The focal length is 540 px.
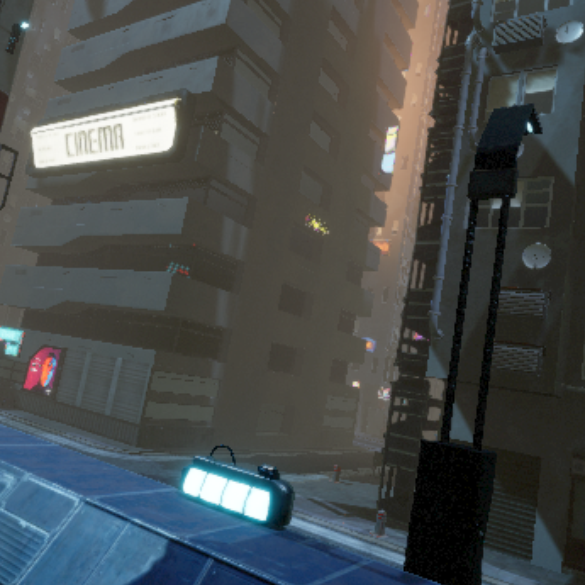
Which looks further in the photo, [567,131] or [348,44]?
[348,44]

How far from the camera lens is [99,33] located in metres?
29.1

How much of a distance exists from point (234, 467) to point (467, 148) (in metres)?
12.0

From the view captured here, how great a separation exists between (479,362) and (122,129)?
58.7 ft

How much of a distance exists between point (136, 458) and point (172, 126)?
41.7 feet

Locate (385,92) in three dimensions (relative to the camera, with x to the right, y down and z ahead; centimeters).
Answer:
(608, -1300, 3531)

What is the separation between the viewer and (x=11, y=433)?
298 inches

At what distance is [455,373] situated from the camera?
5407 mm

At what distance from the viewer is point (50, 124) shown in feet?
87.5

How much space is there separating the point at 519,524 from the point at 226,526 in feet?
36.4

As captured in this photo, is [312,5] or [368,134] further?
[368,134]

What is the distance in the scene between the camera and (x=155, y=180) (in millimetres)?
24442

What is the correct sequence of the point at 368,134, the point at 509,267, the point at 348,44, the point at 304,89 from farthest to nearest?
the point at 368,134, the point at 348,44, the point at 304,89, the point at 509,267

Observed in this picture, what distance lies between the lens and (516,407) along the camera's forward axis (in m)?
13.9

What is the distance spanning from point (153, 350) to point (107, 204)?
7599 mm

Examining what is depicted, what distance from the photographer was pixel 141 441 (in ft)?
64.7

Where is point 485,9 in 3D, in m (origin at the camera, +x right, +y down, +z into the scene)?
(5.45, -7.97, 15.26)

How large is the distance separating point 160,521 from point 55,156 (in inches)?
1006

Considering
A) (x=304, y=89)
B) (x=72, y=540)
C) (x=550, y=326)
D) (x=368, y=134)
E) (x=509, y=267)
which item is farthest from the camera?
(x=368, y=134)

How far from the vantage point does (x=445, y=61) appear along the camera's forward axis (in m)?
17.4

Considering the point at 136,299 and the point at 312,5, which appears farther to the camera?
the point at 312,5

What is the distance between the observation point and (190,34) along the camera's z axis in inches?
923

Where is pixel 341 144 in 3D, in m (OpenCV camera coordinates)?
(2.76, -8.24, 30.37)
